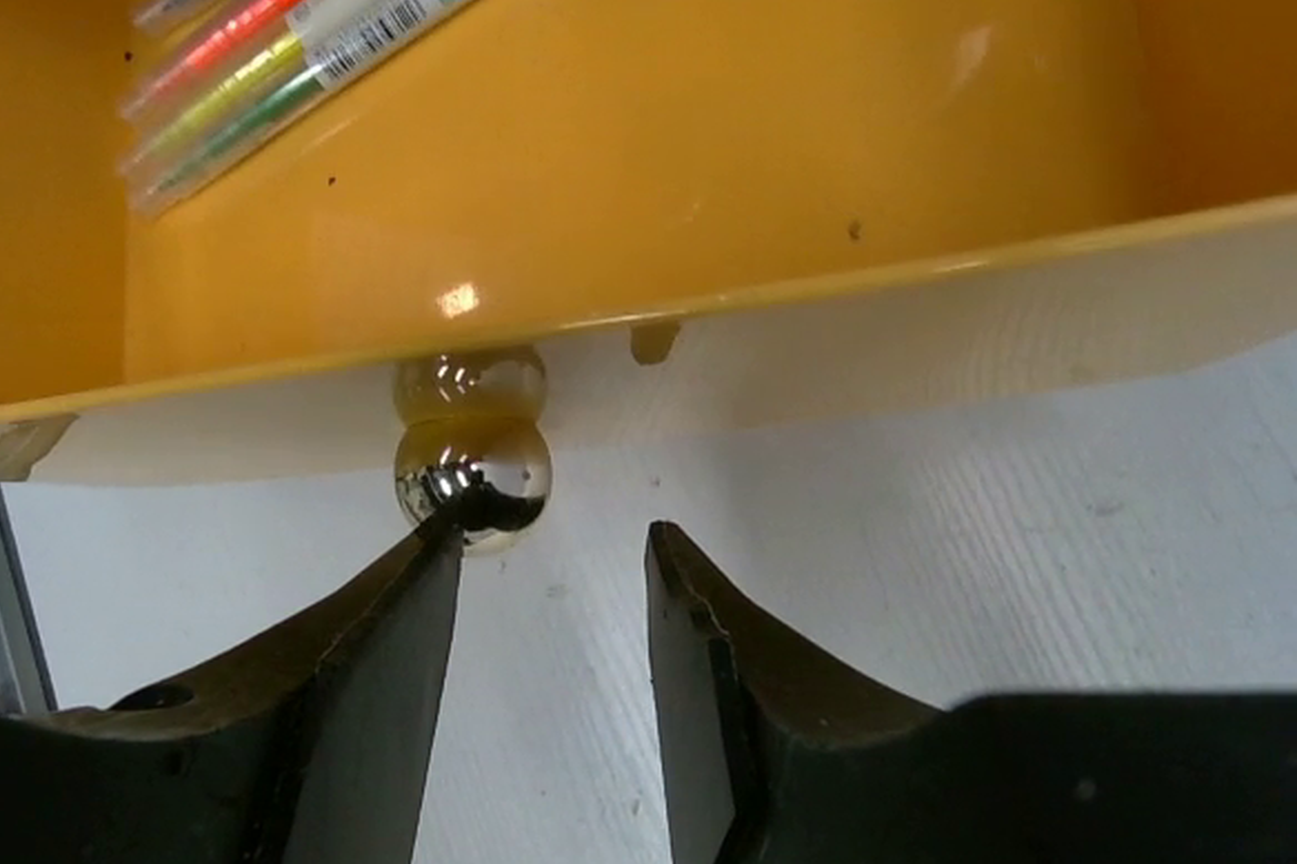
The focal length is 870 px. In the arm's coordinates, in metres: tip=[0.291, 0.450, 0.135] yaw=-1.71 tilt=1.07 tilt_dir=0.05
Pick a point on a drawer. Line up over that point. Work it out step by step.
Drawer: pixel (820, 156)
Going straight down, the gripper lands at: (550, 538)
Offset right in the picture: about 0.046 m
Offset up in the picture: about 0.066 m
Picture right, in the arm's axes = (cos(yaw), sin(yaw)) = (cos(-1.71), sin(-1.71)) = (-0.139, -0.990)
Picture up, in the arm's axes = (-sin(yaw), cos(yaw)) = (0.990, -0.139)
Move = offset right * picture right + offset up * picture up = 0.046 * (-0.139, -0.990) + 0.066 * (0.990, -0.139) = (0.059, -0.055) m
Target = tip + move = (0.291, 0.450) + (0.059, -0.055) = (0.350, 0.395) m
Length of the move = sqrt(0.059^2 + (-0.055)^2) = 0.081 m
Lined up to begin with (within 0.02 m)? 0.081 >= 0.02, so no
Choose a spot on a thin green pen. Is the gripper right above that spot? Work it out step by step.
Thin green pen: pixel (238, 138)
Going straight down, the gripper lands at: (550, 538)
Offset right in the picture: about -0.075 m
Offset up in the picture: about 0.086 m
Picture right, in the arm's axes = (cos(yaw), sin(yaw)) = (cos(-1.71), sin(-1.71)) = (-0.139, -0.990)
Picture up, in the arm's axes = (-sin(yaw), cos(yaw)) = (0.990, -0.139)
Move = offset right * picture right + offset up * picture up = -0.075 * (-0.139, -0.990) + 0.086 * (0.990, -0.139) = (0.096, 0.062) m
Target = tip + move = (0.291, 0.450) + (0.096, 0.062) = (0.387, 0.512) m
Length of the move = sqrt(0.096^2 + 0.062^2) = 0.114 m
Lined up (within 0.02 m)? 0.114 >= 0.02, so no
